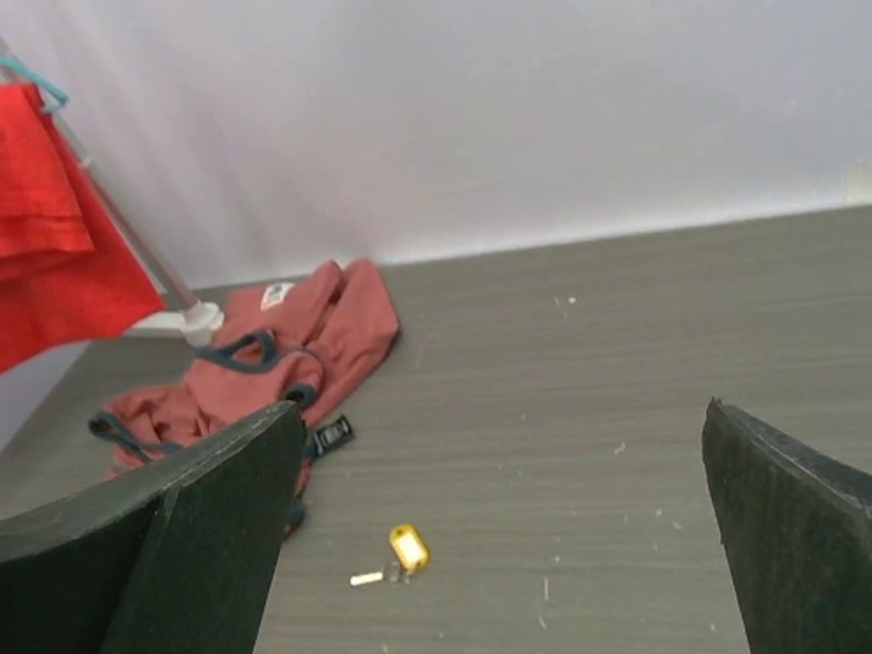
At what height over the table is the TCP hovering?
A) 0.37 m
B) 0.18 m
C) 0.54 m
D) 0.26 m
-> A
